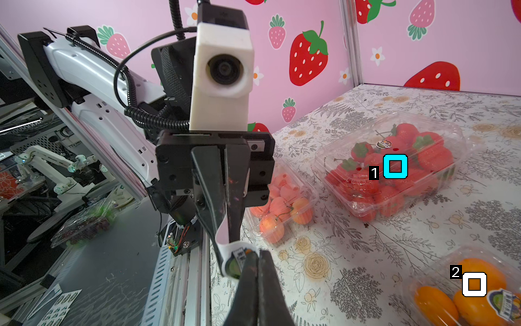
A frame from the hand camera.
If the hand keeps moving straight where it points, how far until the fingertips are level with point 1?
19 cm
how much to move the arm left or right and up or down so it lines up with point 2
22 cm right, 10 cm down
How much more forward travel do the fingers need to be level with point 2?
5 cm
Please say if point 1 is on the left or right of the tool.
Right
